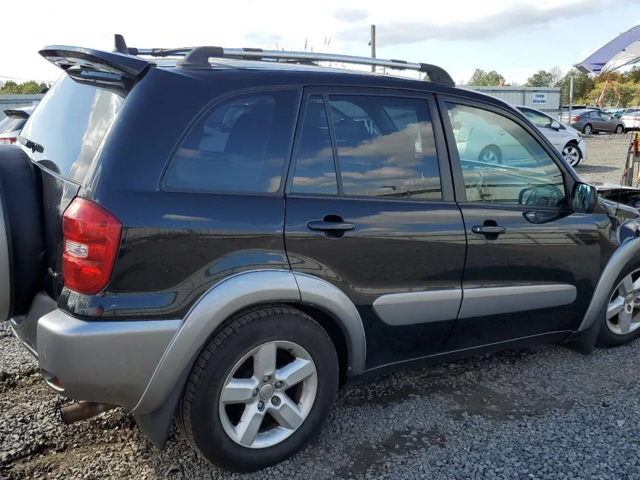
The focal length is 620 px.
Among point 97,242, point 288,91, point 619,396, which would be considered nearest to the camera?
point 97,242

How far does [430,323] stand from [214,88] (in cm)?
163

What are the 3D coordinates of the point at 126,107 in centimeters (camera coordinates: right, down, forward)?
(-80, -55, 257)

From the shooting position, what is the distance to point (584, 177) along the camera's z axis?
47.1 ft

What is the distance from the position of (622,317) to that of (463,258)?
68.5 inches

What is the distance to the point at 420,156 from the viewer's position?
3.27 meters

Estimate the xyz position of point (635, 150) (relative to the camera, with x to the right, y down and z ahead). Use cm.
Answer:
(439, -124, 866)

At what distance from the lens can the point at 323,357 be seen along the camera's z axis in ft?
9.60

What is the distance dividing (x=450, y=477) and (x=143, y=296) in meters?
1.63

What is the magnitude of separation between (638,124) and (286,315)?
1247 inches

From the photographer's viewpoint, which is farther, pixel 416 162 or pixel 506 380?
pixel 506 380

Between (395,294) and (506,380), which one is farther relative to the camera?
(506,380)

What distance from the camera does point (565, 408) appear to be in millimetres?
3520

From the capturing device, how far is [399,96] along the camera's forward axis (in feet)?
10.8

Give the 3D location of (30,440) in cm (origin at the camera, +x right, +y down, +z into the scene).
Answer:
(-148, 103, 311)

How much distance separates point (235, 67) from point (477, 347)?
2.07 metres

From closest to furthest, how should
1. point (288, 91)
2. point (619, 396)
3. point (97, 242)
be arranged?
1. point (97, 242)
2. point (288, 91)
3. point (619, 396)

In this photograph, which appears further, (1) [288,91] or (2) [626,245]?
(2) [626,245]

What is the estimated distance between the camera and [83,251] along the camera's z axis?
2421 millimetres

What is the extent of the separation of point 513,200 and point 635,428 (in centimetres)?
139

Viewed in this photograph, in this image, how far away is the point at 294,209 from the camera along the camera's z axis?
2.79 metres

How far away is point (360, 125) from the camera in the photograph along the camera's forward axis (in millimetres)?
3115

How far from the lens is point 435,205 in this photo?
3.24 meters
